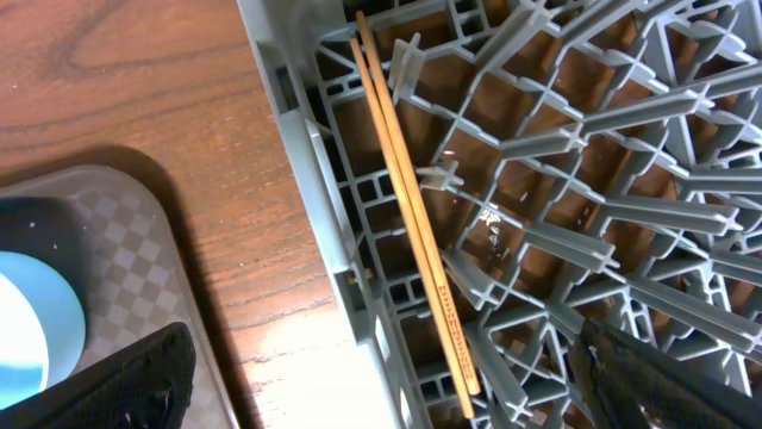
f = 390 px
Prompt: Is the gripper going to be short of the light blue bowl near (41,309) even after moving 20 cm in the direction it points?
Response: no

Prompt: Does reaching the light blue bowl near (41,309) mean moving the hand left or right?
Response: left

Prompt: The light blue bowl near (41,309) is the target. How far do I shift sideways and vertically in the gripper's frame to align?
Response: left: 19.3 cm / down: 7.0 cm

